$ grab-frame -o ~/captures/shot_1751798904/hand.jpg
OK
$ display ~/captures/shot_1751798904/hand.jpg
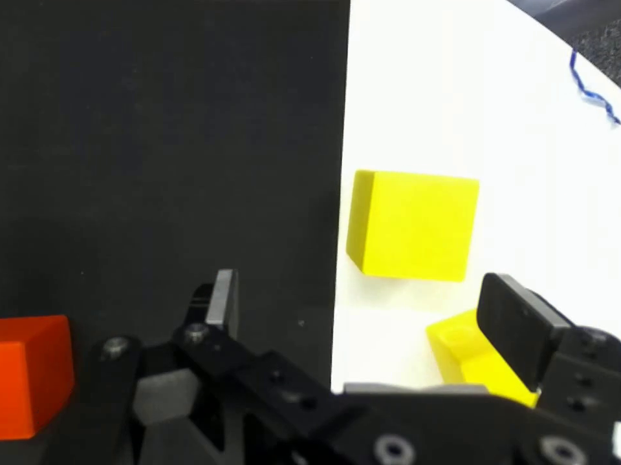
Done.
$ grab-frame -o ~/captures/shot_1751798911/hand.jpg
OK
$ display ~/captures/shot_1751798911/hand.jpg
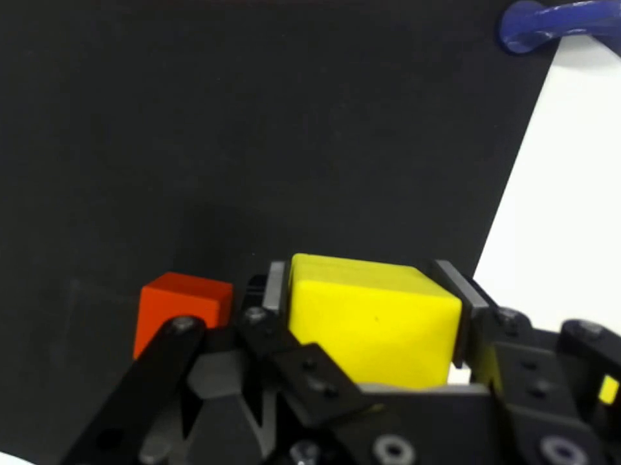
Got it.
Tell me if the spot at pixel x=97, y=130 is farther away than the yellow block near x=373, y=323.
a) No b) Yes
b) Yes

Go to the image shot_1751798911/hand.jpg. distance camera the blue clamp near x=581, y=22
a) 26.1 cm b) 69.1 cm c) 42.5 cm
a) 26.1 cm

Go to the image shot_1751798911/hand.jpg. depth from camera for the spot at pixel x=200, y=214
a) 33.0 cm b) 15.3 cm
a) 33.0 cm

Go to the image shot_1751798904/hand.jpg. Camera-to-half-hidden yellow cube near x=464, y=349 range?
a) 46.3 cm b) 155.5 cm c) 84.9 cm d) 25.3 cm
d) 25.3 cm

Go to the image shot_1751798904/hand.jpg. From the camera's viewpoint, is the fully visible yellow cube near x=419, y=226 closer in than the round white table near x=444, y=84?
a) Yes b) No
a) Yes

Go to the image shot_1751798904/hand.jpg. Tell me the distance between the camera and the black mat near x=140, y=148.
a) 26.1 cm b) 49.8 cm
a) 26.1 cm

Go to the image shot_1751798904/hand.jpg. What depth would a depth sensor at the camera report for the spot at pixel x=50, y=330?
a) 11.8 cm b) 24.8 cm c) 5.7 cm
b) 24.8 cm

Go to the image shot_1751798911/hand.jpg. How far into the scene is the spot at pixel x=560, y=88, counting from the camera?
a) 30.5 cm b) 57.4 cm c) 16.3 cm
a) 30.5 cm

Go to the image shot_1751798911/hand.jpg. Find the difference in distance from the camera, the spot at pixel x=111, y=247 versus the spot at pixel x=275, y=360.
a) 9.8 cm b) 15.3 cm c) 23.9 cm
c) 23.9 cm

